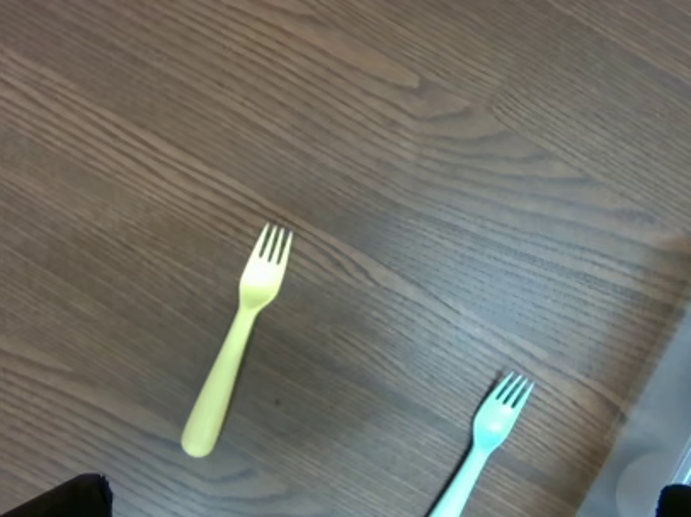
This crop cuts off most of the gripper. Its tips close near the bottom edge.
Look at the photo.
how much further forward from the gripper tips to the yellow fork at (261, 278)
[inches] 10.4 inches or so.
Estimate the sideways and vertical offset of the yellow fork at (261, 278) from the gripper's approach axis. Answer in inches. Move 3.2 inches left and 2.8 inches down.
